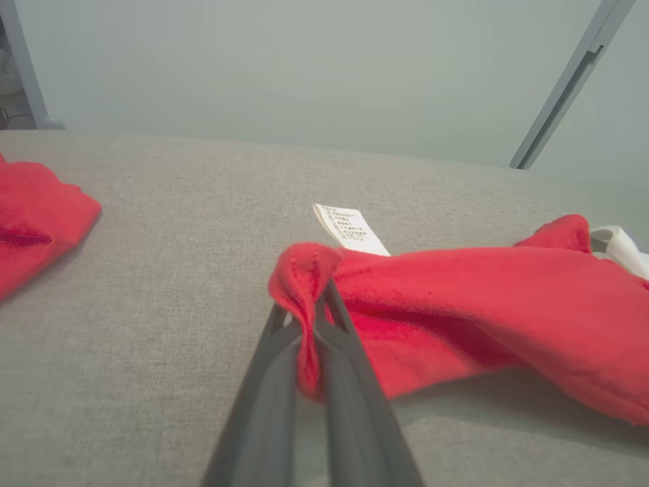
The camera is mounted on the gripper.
With the spot at pixel (114, 410) set to zero depth, the spot at pixel (616, 50) sits at 52.3 cm.
Of the spot at pixel (196, 145) and the spot at pixel (94, 28), the more remote from the camera is the spot at pixel (94, 28).
In this image, the depth of the spot at pixel (4, 256) is roughly 16.7 cm.
Of the spot at pixel (136, 442) and the spot at pixel (516, 187), the more distant from the viewpoint is the spot at pixel (516, 187).
The actual distance between the spot at pixel (616, 50) and the spot at pixel (136, 442) is close to 95.7 cm.
The 3D distance between the spot at pixel (196, 145) and the spot at pixel (94, 28) comes to 39.7 cm.
